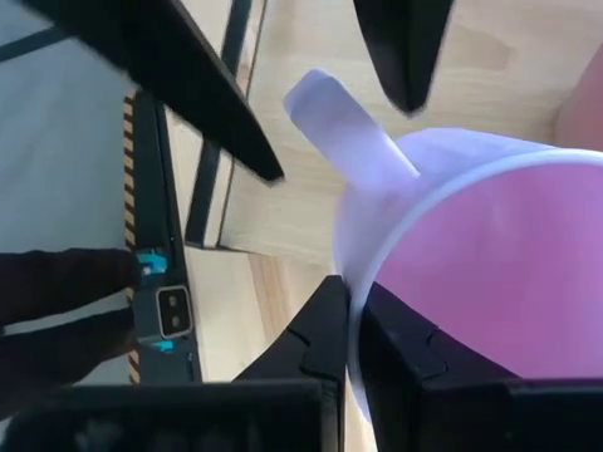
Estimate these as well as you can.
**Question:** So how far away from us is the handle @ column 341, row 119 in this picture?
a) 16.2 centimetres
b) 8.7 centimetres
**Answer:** b) 8.7 centimetres

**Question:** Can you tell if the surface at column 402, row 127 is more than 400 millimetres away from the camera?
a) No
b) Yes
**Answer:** a) No

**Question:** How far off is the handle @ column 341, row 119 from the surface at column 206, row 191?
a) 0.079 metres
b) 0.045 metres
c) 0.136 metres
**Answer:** c) 0.136 metres

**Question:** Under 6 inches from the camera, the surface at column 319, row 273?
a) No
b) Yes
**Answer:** a) No

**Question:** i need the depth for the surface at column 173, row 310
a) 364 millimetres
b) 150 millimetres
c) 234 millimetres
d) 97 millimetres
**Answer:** a) 364 millimetres

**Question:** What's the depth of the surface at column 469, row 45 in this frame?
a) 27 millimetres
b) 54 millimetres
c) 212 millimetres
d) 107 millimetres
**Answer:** c) 212 millimetres

